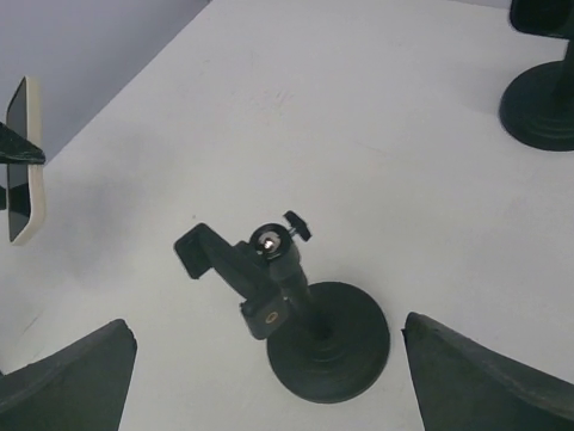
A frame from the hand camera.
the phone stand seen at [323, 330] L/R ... right
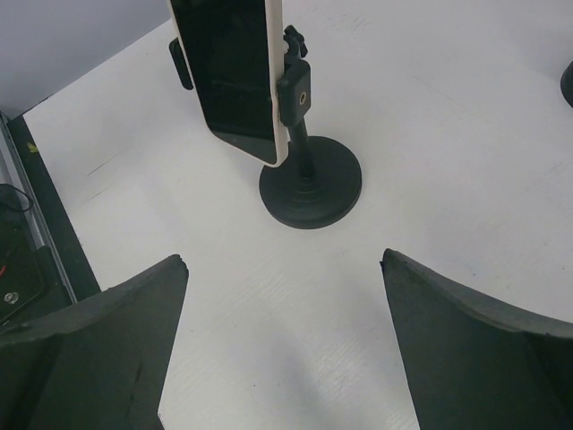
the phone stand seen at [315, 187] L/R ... right
